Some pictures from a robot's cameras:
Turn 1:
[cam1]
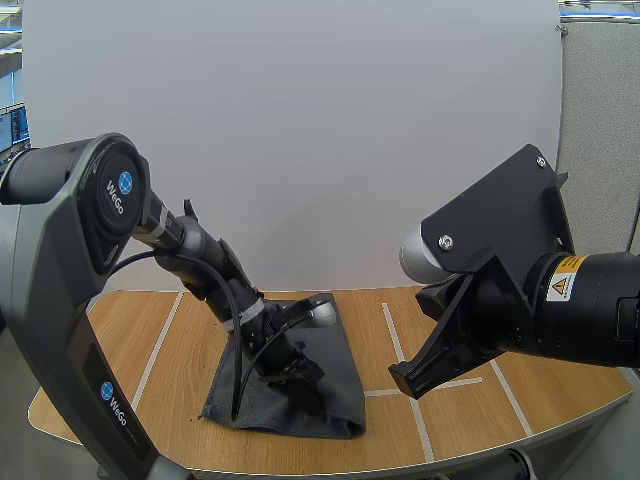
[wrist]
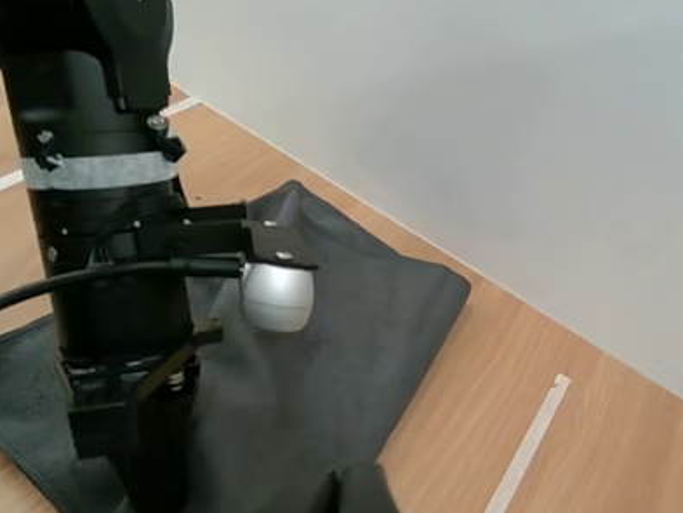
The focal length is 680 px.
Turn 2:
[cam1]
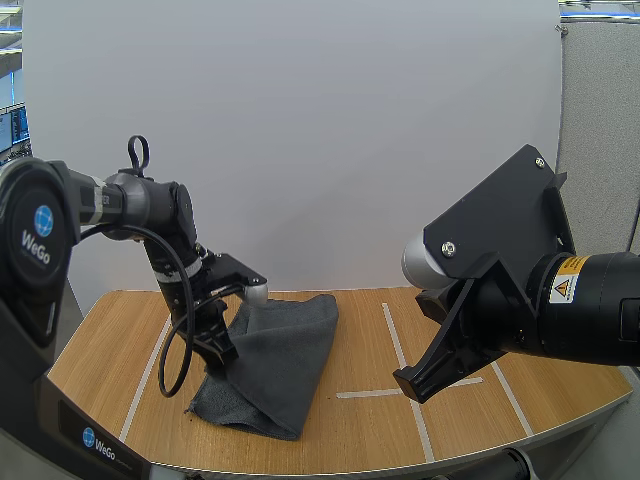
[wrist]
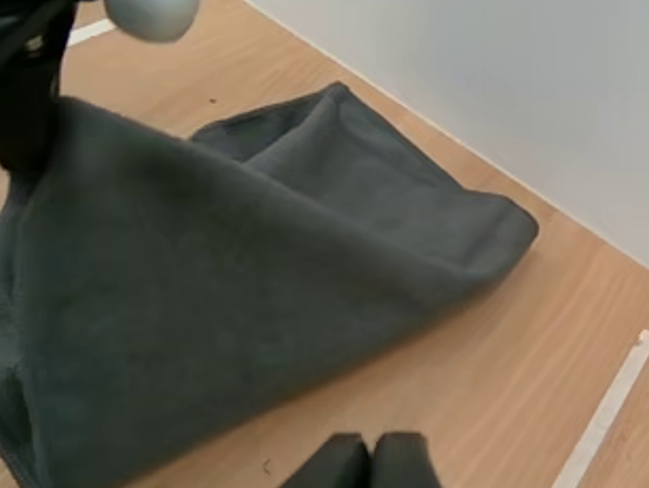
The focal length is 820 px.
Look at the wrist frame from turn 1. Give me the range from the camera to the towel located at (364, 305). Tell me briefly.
Close to 0.541 meters.
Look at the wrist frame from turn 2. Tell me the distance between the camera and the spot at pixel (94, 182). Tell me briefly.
0.385 meters or so.
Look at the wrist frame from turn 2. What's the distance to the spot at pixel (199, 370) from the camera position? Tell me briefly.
It's roughly 0.431 meters from the lens.
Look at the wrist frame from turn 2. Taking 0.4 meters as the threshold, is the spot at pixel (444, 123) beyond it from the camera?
yep
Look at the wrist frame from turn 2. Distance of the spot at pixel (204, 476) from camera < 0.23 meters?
nope
